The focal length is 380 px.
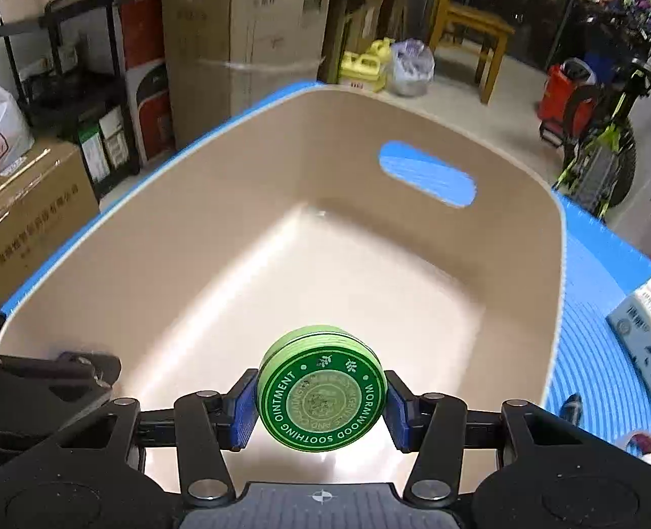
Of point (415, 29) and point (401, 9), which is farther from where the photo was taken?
point (415, 29)

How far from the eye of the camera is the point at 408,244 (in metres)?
0.320

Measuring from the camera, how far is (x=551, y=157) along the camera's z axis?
147.8 cm

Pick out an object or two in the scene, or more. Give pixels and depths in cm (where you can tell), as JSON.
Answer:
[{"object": "green bicycle", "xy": [612, 139], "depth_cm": 66.8}, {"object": "green ointment tin", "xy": [321, 390], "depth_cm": 11.5}, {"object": "black rack", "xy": [66, 73]}, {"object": "beige bin", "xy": [517, 321], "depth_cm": 20.8}]

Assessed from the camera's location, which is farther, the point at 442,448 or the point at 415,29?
the point at 415,29

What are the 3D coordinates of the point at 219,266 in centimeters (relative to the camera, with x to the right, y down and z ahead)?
(-7.7, 0.1, 26.9)

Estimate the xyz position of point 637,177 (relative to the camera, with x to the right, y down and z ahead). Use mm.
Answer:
(1148, -351, 1020)

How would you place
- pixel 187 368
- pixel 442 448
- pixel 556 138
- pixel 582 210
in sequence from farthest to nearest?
pixel 556 138, pixel 582 210, pixel 187 368, pixel 442 448

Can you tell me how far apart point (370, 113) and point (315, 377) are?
0.220m

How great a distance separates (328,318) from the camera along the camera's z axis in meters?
0.275

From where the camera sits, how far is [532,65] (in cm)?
237.0

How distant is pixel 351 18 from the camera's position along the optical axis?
1.136m

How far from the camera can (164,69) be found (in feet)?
2.918

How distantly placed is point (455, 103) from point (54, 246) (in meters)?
1.706

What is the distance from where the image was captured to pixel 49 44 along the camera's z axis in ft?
2.394

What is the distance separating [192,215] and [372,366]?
15.2 cm

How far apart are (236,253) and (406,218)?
0.462ft

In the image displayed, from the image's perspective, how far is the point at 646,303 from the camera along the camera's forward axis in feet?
0.877
